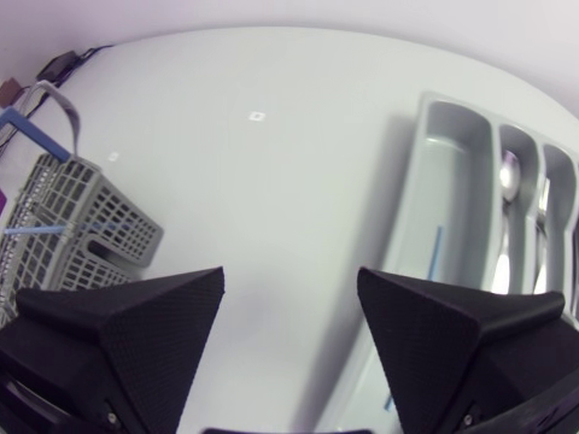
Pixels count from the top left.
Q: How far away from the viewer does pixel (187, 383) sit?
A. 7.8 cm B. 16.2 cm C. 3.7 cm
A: A
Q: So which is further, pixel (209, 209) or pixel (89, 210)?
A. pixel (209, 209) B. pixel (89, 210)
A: A
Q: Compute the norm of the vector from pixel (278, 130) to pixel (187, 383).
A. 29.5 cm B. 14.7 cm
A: A
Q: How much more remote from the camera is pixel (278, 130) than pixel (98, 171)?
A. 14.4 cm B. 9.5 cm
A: A
